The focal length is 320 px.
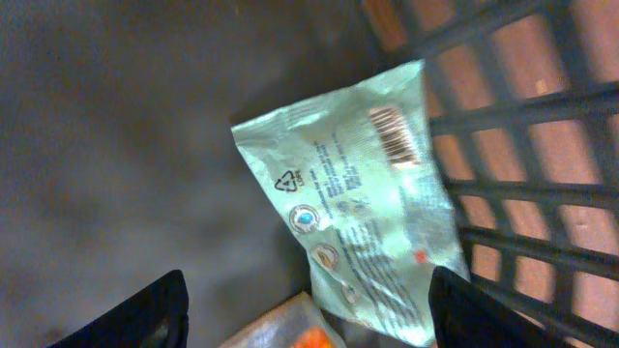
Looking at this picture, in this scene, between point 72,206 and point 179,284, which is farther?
point 72,206

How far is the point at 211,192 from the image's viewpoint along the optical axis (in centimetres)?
14.0

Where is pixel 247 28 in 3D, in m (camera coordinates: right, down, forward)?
(-0.029, -0.066, 0.142)

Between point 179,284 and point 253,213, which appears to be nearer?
point 179,284

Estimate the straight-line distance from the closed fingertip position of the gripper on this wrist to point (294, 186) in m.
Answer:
0.048

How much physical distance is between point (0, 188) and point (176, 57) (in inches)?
3.24

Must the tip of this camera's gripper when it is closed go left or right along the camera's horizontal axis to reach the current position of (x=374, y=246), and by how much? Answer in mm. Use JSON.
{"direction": "right", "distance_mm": 29}

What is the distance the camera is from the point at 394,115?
13.4 centimetres

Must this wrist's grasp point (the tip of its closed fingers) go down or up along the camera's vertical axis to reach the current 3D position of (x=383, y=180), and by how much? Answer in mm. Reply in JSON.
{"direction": "up", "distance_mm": 31}

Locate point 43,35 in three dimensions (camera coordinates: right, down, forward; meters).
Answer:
(-0.100, -0.052, 0.116)

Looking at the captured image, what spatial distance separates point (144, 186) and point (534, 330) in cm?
13.7

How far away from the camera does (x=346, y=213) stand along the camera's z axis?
0.442 ft

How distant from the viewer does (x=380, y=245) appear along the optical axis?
13.9cm

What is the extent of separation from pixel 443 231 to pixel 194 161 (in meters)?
0.118

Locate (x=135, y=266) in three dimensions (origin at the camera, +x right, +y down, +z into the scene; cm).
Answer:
(-7.5, 3.9, 13.3)

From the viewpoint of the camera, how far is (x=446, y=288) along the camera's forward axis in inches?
3.31

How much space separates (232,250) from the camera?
14.4 cm

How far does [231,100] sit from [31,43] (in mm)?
74

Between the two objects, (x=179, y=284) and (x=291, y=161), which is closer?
(x=179, y=284)

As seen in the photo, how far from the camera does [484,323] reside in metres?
0.067

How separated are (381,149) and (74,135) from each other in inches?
4.86

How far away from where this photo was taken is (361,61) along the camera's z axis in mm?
158

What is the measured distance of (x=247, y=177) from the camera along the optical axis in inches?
5.66

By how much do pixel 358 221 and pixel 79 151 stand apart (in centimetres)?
11.7

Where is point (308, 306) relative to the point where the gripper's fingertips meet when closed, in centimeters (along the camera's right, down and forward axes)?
(0.0, 2.8, 5.1)
